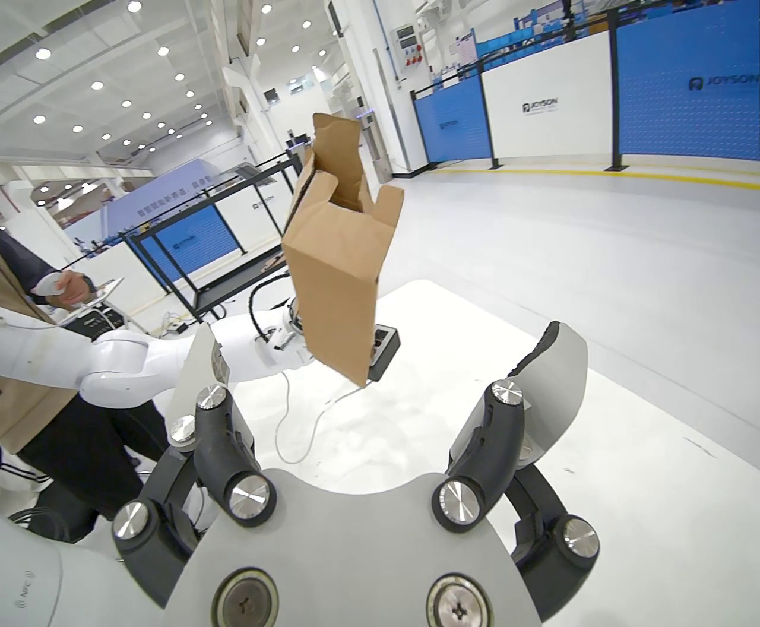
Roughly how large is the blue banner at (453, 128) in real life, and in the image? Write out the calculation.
Physical size ≈ 85.8 cm
Edges: (446, 83), (459, 159)
Size in the image = √((459 − 446)² + (159 − 83)²) = 77 px
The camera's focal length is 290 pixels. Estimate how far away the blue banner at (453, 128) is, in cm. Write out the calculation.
Depth = focal length × physical size ÷ size in the image = 290 × 85.8 ÷ 77 = 323.1 cm
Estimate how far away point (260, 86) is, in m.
4.922
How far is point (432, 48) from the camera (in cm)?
395.0
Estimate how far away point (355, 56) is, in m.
3.696
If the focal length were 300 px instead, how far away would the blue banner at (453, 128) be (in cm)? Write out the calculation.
Depth = focal length × physical size ÷ size in the image = 300 × 85.8 ÷ 77 = 334.3 cm
